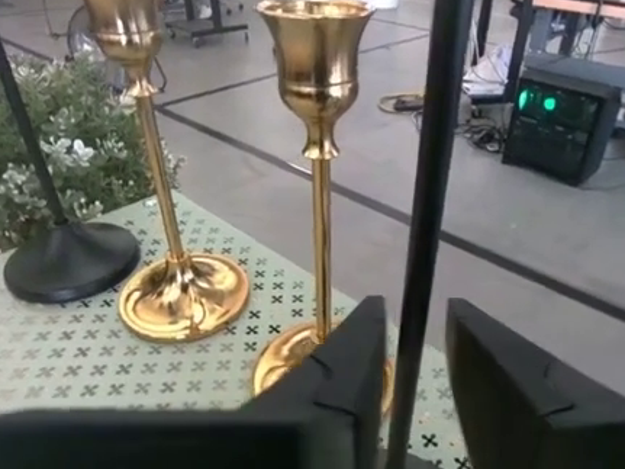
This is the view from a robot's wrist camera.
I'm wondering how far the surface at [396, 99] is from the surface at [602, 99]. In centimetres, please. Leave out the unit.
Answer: 139.0
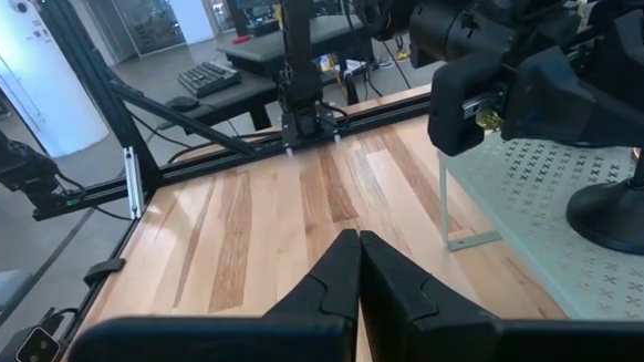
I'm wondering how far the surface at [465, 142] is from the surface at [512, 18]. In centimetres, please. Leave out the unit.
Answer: 8.0
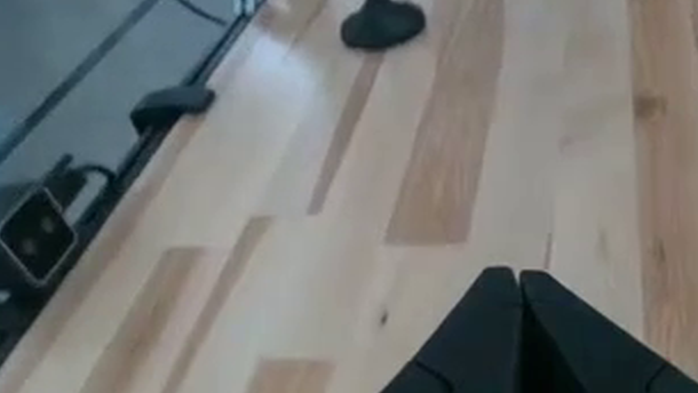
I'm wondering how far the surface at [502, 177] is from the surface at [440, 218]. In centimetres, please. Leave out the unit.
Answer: 4.4
